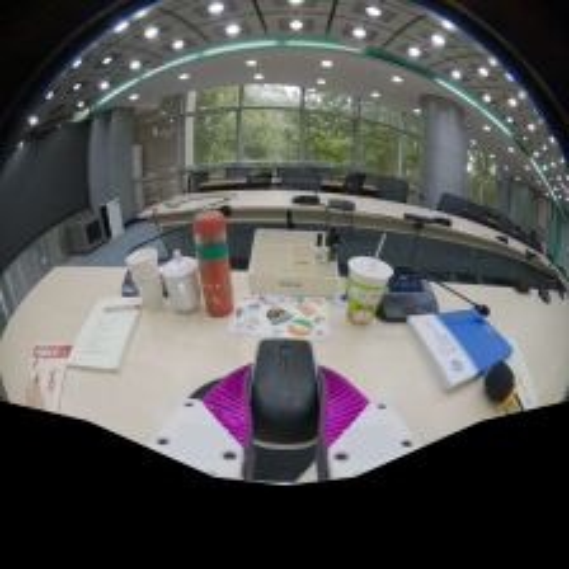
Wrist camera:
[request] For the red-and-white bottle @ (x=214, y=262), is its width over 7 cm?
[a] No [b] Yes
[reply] a
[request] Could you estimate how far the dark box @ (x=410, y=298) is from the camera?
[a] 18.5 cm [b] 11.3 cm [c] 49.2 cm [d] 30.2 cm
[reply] c
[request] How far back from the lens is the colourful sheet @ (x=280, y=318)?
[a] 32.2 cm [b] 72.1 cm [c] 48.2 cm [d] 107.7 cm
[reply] c
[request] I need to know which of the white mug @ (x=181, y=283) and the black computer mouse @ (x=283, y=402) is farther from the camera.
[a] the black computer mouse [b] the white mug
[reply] b
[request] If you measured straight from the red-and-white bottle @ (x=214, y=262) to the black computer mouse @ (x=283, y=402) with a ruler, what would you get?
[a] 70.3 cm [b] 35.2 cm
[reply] b
